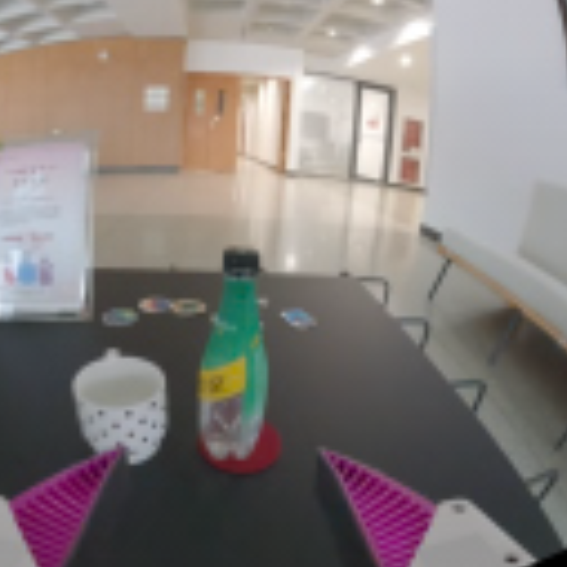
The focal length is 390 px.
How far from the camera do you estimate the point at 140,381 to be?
0.378 meters

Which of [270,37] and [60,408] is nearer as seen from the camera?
[60,408]

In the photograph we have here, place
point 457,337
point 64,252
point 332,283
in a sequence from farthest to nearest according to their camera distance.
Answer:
point 457,337 → point 332,283 → point 64,252

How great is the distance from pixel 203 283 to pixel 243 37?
6.940 meters

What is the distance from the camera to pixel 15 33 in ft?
14.045

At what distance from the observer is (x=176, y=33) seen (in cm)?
567.2

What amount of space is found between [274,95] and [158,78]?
2.100m

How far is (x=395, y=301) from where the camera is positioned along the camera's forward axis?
6.890ft

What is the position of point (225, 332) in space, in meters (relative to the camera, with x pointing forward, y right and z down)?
(0.319, -0.047, 0.040)

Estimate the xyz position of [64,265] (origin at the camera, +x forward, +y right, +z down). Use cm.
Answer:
(58.7, -36.6, -3.5)

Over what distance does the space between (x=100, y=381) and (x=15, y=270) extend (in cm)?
36.3

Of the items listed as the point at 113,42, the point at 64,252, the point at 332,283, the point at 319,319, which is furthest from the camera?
the point at 113,42

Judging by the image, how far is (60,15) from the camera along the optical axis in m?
4.175

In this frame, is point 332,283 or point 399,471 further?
point 332,283

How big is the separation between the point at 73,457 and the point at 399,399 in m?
0.415

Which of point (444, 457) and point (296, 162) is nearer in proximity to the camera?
point (444, 457)

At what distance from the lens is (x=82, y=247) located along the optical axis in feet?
1.952

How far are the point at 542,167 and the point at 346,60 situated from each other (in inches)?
219.56

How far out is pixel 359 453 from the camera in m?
0.402

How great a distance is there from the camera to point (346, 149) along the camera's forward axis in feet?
22.222

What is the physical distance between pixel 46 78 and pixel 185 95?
2660 mm

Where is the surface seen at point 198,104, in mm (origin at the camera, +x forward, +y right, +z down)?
(6323, -1400, -3200)

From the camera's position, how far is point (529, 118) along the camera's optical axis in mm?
2035
